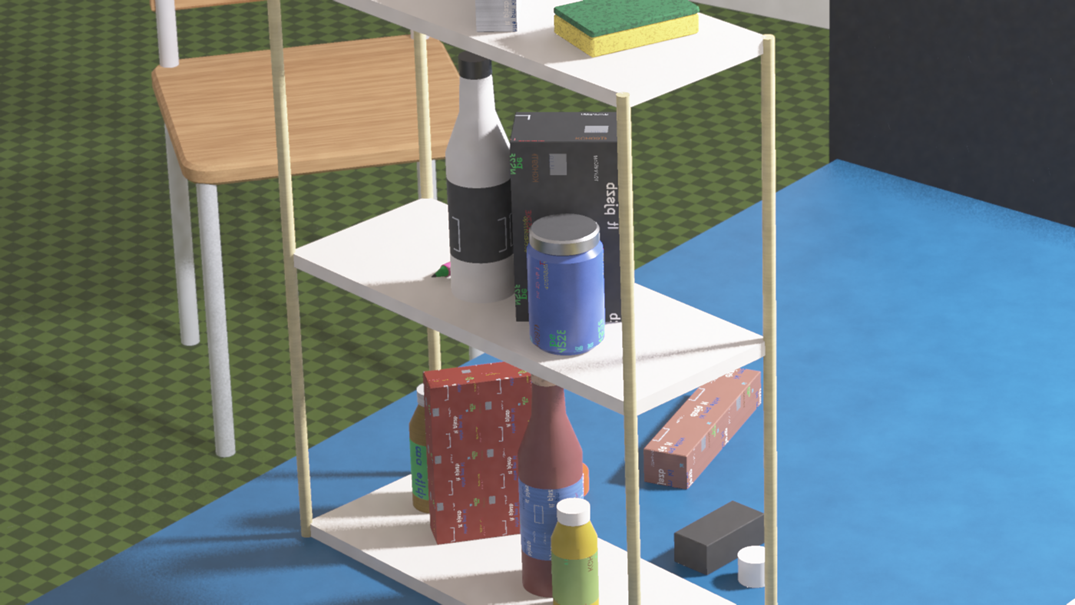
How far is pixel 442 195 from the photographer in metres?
6.60

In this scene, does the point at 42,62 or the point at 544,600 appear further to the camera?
the point at 42,62

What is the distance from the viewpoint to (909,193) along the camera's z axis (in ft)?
14.99

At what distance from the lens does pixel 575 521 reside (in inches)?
143.65

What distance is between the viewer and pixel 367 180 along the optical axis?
666.6 centimetres

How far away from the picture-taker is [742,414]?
4.05 m

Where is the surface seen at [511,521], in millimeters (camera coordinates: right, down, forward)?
(-25, 211, 3831)

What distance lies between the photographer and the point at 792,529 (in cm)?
386.1

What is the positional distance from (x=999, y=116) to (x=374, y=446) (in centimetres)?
88.8

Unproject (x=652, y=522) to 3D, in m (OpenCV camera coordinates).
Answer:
(0.112, 0.214, 3.882)

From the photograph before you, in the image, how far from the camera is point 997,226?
176.38 inches

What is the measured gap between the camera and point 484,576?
148.30 inches

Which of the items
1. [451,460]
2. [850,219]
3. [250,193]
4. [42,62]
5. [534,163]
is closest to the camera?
[534,163]

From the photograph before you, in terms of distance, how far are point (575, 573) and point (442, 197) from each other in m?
2.96

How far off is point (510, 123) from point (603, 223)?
3328 millimetres

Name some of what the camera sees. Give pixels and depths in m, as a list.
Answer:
- sponge [623,23]: 3.397 m
- jar [565,284]: 3.497 m

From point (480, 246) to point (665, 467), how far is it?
431 millimetres

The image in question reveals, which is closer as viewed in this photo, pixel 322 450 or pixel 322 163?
pixel 322 450
